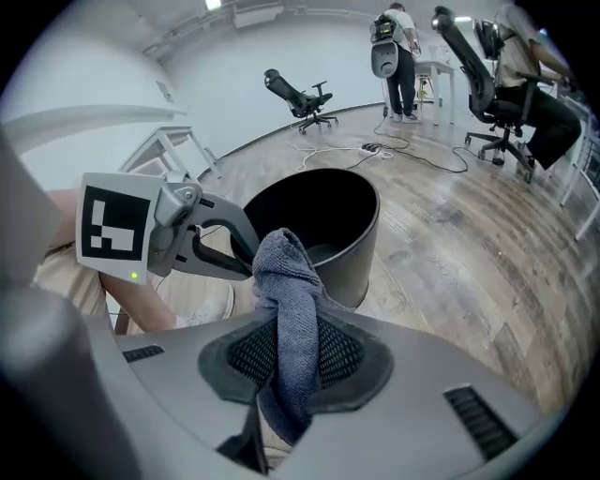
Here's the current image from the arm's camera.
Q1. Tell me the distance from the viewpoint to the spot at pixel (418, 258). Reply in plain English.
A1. The spot at pixel (418, 258) lies at roughly 321 mm from the camera.

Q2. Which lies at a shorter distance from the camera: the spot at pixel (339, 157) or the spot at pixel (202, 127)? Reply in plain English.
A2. Measured from the camera, the closer of the spot at pixel (339, 157) and the spot at pixel (202, 127) is the spot at pixel (339, 157).

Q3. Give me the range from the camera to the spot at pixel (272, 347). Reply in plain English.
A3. The depth at the spot at pixel (272, 347) is 78 mm.

